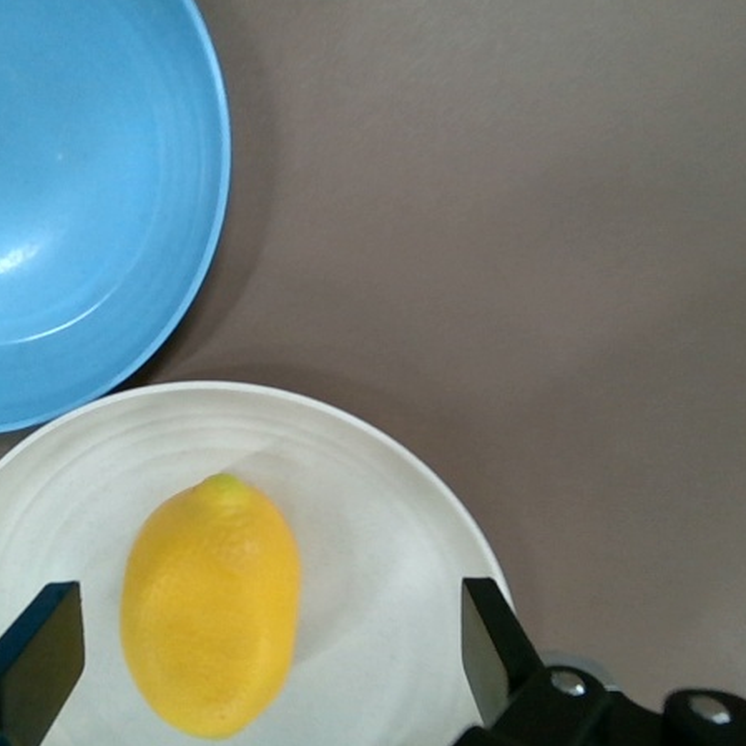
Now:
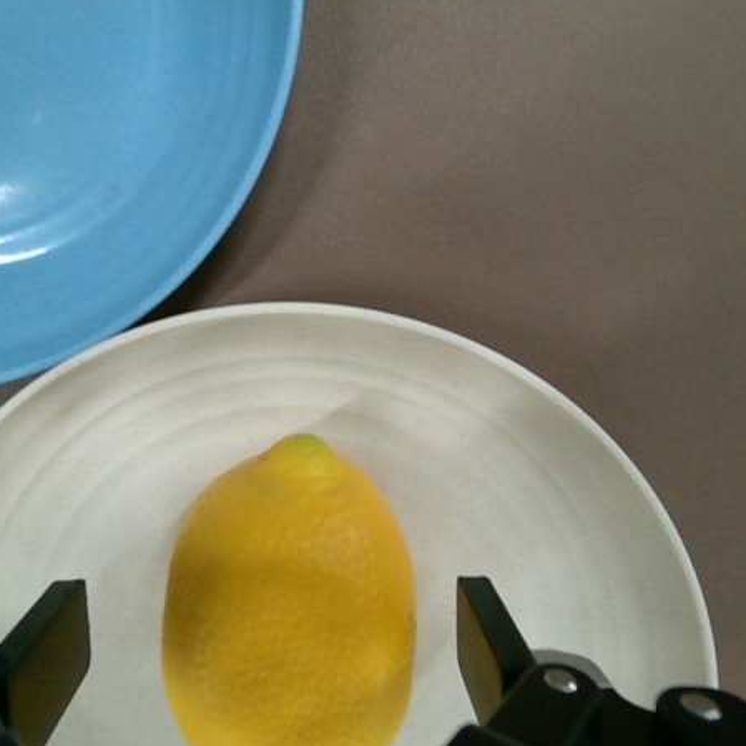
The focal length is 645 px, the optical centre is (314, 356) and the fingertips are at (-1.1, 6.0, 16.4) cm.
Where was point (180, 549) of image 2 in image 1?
[134, 553]
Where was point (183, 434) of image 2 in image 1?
[146, 466]
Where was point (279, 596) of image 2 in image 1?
[198, 591]
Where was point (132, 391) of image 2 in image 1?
[108, 434]
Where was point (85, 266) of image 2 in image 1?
[77, 345]
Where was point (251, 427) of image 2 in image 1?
[196, 462]
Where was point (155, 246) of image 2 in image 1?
[126, 333]
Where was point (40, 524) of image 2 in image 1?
[40, 528]
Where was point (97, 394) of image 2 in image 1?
[83, 436]
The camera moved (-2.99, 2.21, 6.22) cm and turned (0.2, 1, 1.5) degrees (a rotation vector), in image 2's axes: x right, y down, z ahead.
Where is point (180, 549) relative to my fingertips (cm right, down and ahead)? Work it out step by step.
Match in image 1: (134, 553)
Lens distortion: small
Without the rotation = (134, 553) rotated by (-0.2, -1, -1.5) degrees = (127, 561)
Shift in x = 127 − 180 = -53 px
Pixels from centre = 127 − 314 = -187 px
Depth = (focal length × move right − pixels from centre × move ahead) / shift = (645 × (-2.99) − (-187) × 6.22) / (-53) = (-1928.55 − (-1163.14)) / (-53) = -765.41 / (-53) = 14.4 cm
Right of the camera = (x − centre x) × depth / focal length = (180 − 314) × 14.4 / 645 = -3.0 cm
Down from the camera = (y − centre y) × depth / focal length = (549 − 356) × 14.4 / 645 = 4.3 cm
Offset = (right, down, depth) − fingertips = (-3.0, 4.3, 14.4) − (-1.1, 6.0, 16.4) = (-1.9, -1.7, -2.0) cm
Is that point where the fingertips would close? no
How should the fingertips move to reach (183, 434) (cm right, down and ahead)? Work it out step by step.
Match in image 1: (146, 466)
Lens distortion: small
Without the rotation = (146, 466) rotated by (-0.2, -1, -1.5) degrees = (137, 473)
Shift in x = 137 − 183 = -46 px
Pixels from centre = 137 − 314 = -177 px
Depth = (focal length × move right − pixels from centre × move ahead) / shift = (645 × (-2.99) − (-177) × 6.22) / (-46) = (-1928.55 − (-1100.94)) / (-46) = -827.61 / (-46) = 18.0 cm
Right of the camera = (x − centre x) × depth / focal length = (183 − 314) × 18.0 / 645 = -3.7 cm
Down from the camera = (y − centre y) × depth / focal length = (434 − 356) × 18.0 / 645 = 2.2 cm
Offset = (right, down, depth) − fingertips = (-3.7, 2.2, 18.0) − (-1.1, 6.0, 16.4) = (-2.6, -3.8, 1.6) cm
Is that point where the fingertips would close? no
